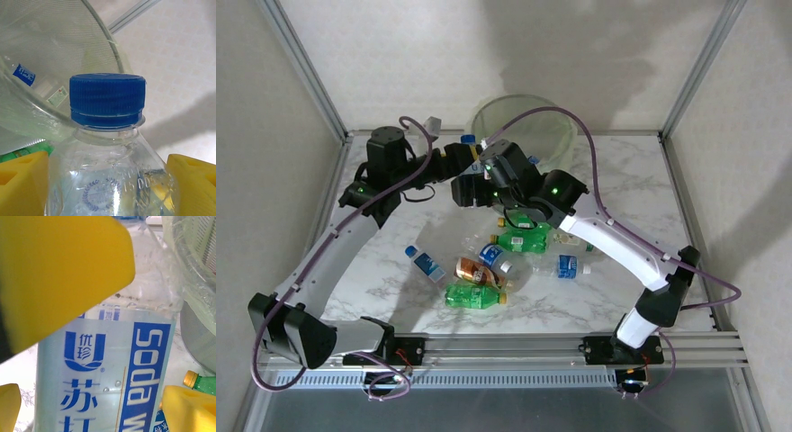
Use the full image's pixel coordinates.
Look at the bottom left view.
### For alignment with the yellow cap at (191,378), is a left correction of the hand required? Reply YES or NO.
NO

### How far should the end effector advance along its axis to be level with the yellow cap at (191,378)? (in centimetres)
17.9 centimeters

